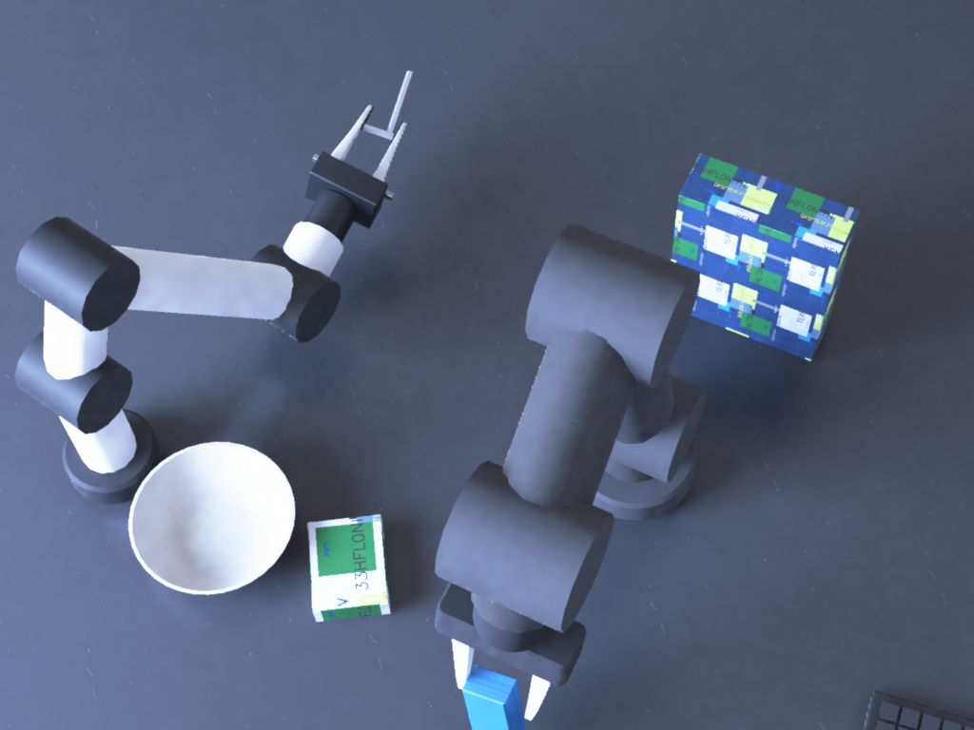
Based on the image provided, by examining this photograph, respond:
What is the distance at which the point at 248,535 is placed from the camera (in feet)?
5.484

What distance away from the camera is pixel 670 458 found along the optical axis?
61.33 inches

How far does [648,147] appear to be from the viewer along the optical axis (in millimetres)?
1892

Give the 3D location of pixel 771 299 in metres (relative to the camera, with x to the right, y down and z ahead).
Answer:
(0.283, -0.065, 1.690)

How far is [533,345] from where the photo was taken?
5.813ft

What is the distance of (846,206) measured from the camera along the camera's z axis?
1.602 metres

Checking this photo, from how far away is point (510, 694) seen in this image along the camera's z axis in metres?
1.466

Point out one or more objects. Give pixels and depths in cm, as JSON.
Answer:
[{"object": "bowl", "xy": [211, 518], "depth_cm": 168.2}, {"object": "hex key", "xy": [397, 110], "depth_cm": 181.8}]

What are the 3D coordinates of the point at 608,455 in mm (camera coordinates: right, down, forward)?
(91, 68, 1271)

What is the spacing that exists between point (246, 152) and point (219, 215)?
8.8 centimetres

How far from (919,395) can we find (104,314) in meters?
0.815

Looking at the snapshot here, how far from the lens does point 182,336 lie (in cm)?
179.1

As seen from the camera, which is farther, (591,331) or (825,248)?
(825,248)

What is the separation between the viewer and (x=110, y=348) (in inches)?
70.31

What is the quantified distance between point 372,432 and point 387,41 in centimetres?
51.1

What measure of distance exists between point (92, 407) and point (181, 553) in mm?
199

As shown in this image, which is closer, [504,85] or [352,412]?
[352,412]

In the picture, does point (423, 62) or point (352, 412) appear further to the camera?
point (423, 62)
